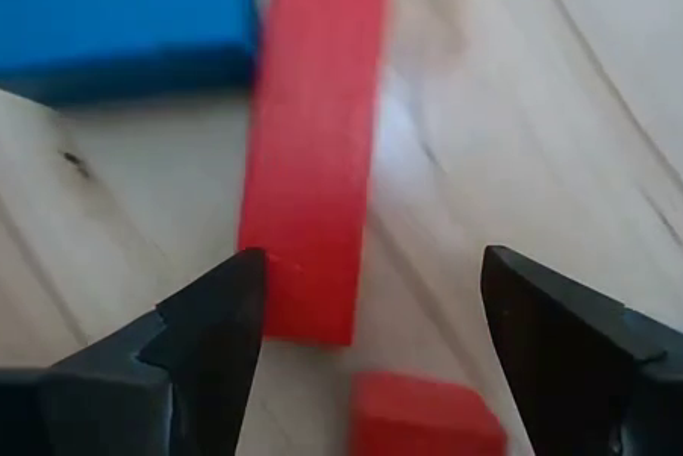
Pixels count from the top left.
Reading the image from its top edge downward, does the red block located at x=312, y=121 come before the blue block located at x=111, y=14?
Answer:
no
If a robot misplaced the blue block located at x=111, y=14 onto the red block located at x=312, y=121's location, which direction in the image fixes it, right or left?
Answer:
left
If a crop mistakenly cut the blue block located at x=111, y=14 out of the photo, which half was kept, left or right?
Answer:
right
